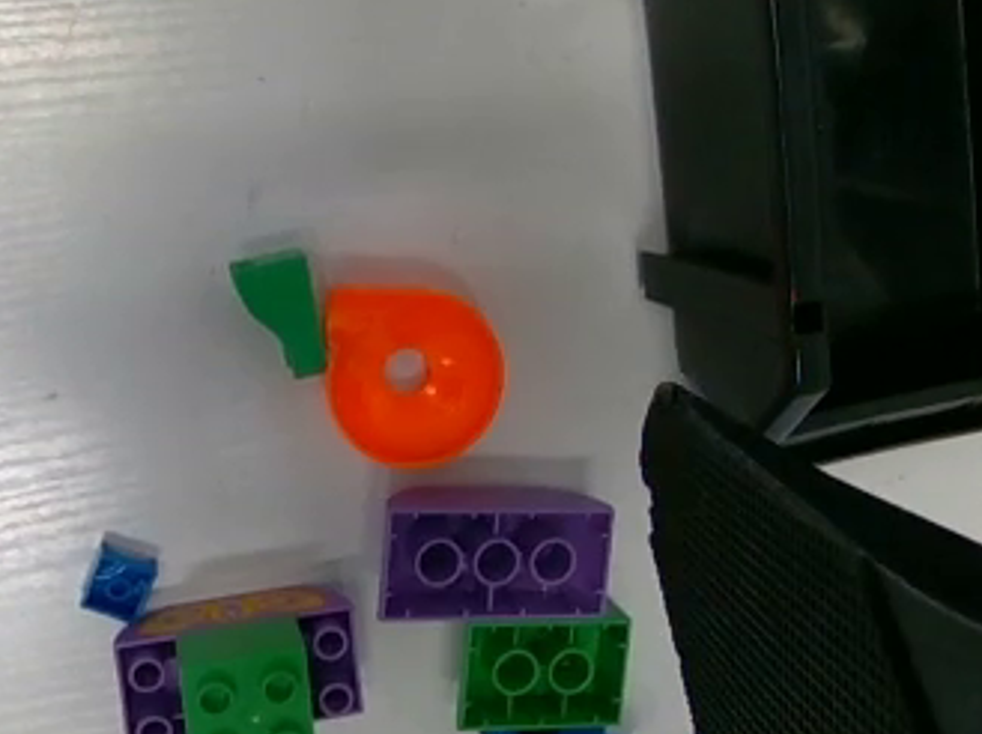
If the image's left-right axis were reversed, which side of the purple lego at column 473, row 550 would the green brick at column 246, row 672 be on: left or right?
Right
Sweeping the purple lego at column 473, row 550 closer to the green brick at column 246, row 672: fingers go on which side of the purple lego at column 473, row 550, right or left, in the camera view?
Right
